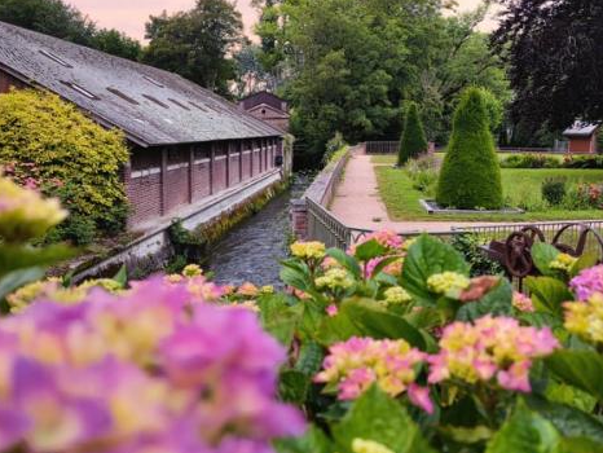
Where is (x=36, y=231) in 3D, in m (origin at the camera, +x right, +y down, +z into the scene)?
(-0.44, 0.01, 1.01)

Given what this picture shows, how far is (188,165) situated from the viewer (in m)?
20.0

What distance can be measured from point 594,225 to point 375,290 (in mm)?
11220

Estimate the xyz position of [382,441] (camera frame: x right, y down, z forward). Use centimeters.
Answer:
(13, 35, 98)

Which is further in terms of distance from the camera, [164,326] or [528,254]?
[528,254]

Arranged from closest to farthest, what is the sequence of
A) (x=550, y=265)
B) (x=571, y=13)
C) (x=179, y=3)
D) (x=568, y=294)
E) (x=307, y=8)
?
(x=568, y=294) → (x=550, y=265) → (x=571, y=13) → (x=307, y=8) → (x=179, y=3)

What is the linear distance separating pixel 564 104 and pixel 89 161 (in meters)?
19.4

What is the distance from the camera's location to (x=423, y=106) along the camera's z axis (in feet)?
150

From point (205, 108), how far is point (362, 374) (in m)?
29.4

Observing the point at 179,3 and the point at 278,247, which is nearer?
the point at 278,247

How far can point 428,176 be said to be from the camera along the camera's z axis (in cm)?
2228

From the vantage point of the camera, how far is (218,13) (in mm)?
53056

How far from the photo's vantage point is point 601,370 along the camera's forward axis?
106 cm

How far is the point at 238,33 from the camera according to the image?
179 feet

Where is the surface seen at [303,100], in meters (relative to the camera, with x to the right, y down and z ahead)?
(0.15, -9.41, 43.78)

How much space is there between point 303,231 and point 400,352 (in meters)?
10.9

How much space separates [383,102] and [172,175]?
30500 mm

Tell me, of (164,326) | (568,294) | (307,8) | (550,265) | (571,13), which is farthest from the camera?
(307,8)

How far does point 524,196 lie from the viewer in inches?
709

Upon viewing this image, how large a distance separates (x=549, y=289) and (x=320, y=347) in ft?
2.37

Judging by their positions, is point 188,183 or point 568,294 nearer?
point 568,294

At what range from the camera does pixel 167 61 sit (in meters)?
52.6

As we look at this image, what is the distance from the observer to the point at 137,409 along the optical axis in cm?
44
